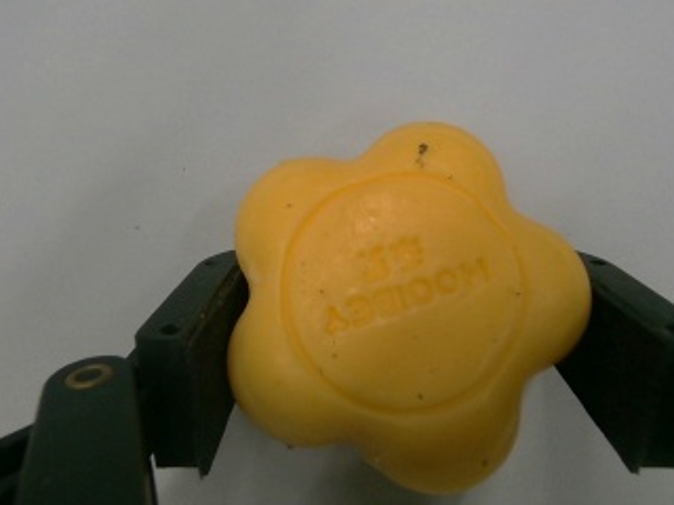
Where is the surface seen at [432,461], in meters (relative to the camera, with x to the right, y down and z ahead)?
(0.014, 0.030, 0.066)

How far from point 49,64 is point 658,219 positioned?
163 mm

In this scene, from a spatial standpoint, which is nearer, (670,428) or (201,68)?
(670,428)

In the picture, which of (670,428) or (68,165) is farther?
(68,165)

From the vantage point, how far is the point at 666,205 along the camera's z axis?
0.11 metres

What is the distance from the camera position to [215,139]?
0.388 ft

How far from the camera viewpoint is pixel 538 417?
100mm

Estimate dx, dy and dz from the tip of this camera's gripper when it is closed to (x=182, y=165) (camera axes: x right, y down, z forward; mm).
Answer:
(-52, -30, 4)

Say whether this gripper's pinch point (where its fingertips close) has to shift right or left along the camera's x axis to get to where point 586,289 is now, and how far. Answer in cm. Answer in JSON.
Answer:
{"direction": "right", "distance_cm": 2.8}

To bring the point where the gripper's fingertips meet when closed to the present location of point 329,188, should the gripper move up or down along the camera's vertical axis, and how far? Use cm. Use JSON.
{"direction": "up", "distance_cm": 1.8}

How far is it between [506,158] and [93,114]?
10.8cm

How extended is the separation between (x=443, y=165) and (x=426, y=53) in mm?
62

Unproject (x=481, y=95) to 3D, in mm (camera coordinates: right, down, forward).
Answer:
(37, -41, 117)

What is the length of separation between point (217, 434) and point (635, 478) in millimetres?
86

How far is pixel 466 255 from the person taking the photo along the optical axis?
0.215 feet

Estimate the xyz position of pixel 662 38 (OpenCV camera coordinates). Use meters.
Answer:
(0.086, -0.057, 0.118)

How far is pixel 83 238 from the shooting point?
114 millimetres

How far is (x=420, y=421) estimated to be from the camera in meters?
0.06

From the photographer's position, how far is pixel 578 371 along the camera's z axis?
3.25 inches

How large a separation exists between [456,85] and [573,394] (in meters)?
0.08

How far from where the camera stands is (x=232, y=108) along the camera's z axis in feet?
0.39

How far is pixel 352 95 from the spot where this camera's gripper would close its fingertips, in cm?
4.9

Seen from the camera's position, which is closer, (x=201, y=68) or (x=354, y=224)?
(x=354, y=224)

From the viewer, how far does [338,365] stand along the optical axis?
2.55 inches
